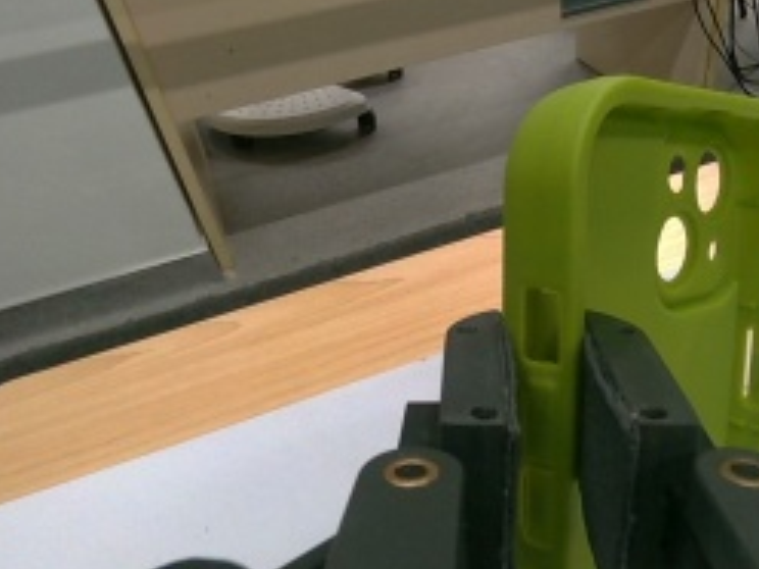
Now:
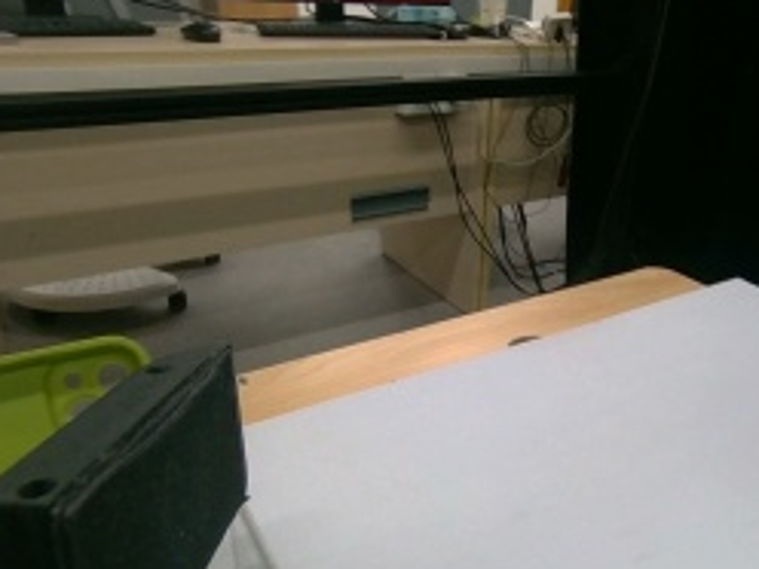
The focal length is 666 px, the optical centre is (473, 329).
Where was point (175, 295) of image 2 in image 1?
[365, 114]
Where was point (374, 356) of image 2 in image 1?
hidden
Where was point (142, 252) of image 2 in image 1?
[340, 65]
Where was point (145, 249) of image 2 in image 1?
[344, 61]
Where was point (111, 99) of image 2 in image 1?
out of view
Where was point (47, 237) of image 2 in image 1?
[246, 51]
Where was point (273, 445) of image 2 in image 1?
hidden
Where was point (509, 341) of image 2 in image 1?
out of view
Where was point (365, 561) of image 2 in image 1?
out of view
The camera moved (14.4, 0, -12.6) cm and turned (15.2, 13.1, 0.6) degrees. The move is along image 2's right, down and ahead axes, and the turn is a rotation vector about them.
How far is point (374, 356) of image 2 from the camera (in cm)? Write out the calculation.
In image 1: hidden, so can't triangulate
Depth ≈ 55.9 cm
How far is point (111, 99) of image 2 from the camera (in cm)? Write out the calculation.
In image 1: out of view, so can't triangulate
Depth ≈ 93.0 cm
